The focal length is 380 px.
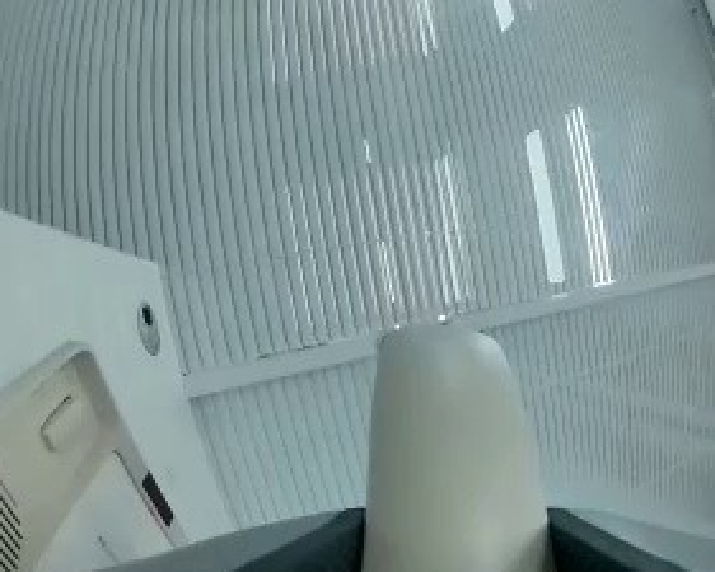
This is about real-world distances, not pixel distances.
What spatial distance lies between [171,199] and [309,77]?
29.8 centimetres

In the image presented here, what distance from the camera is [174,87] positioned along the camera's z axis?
602 mm

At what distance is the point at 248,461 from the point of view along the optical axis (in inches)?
23.29

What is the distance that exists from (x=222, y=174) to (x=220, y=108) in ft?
0.370

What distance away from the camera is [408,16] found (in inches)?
26.67

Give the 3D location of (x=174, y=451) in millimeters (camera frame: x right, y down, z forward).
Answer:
(-236, 199, 457)

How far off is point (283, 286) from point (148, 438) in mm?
293

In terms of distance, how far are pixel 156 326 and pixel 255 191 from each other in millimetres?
247

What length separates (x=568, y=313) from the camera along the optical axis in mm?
702

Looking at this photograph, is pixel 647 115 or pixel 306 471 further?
pixel 647 115

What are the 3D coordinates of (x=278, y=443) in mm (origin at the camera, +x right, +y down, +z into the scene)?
(-134, 249, 601)

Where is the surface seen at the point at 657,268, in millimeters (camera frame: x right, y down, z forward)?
(721, -59, 758)

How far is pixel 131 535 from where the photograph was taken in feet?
0.600

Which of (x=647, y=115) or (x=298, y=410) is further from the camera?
(x=647, y=115)

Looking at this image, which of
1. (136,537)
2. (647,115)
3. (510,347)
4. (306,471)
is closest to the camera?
(136,537)

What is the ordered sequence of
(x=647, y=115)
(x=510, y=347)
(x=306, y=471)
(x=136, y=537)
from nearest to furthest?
(x=136, y=537)
(x=306, y=471)
(x=510, y=347)
(x=647, y=115)

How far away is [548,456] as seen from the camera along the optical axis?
67.8 cm

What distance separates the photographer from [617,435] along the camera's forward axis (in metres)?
0.714

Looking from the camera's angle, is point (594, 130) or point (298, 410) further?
point (594, 130)

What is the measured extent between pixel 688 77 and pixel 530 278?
94.0cm

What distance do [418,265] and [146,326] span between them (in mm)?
415

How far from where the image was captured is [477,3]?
707mm

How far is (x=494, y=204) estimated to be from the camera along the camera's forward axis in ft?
2.240
